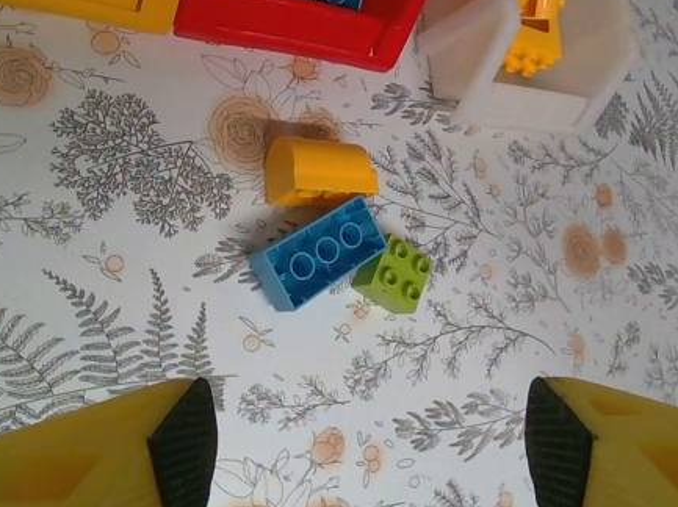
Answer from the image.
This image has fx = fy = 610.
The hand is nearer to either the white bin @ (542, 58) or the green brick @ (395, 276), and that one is the green brick.
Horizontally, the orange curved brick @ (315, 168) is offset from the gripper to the left.
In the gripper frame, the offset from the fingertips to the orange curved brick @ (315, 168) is 0.9 inches left, 1.9 inches down and 7.7 inches forward.
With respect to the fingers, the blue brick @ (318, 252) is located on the left.
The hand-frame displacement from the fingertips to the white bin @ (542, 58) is 4.8 inches right, 1.2 inches down and 13.3 inches forward.
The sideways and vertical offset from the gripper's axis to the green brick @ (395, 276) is 0.6 inches right and 4.3 inches down.
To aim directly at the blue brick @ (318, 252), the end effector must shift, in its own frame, down.
